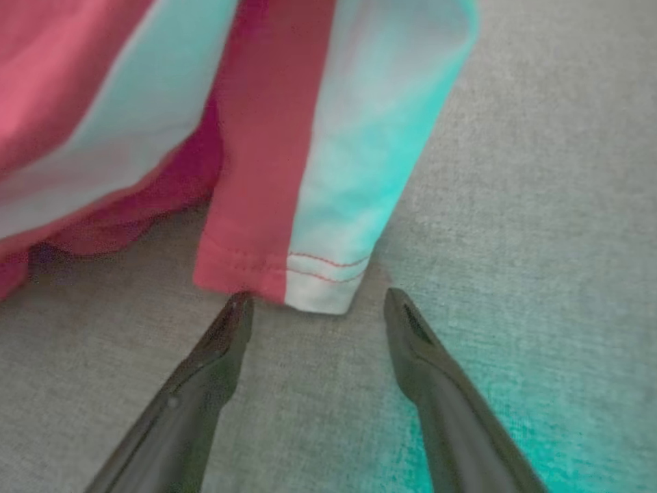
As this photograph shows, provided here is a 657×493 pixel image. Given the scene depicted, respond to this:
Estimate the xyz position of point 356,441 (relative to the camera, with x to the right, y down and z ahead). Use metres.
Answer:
(0.007, 0.051, 0.084)

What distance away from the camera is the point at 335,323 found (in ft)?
0.33

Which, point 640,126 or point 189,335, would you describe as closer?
point 189,335

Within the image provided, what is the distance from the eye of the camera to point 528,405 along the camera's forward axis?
0.08 metres

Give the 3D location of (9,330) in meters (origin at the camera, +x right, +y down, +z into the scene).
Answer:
(-0.120, 0.031, 0.116)

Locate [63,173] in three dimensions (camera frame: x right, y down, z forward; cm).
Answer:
(-5.9, -1.6, 7.3)

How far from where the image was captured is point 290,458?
8.3 centimetres

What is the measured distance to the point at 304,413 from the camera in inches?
3.50

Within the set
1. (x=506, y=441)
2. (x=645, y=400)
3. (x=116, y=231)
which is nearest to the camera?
(x=506, y=441)

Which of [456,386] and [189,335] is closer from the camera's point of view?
[456,386]

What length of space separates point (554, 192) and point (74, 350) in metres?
0.17

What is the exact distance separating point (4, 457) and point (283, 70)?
0.463ft

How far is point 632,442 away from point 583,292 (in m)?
0.04

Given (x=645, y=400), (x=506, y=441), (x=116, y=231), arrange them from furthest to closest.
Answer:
(x=116, y=231) → (x=645, y=400) → (x=506, y=441)

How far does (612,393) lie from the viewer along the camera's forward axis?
0.08 meters

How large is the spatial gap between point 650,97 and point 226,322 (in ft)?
0.62

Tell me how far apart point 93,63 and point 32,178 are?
0.03 m

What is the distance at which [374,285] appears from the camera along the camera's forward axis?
107 millimetres

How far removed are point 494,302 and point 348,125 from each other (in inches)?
2.60

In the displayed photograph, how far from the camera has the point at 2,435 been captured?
9.6 centimetres

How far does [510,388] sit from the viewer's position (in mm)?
86

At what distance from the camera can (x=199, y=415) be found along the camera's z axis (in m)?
0.07

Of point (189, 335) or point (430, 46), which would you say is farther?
point (189, 335)
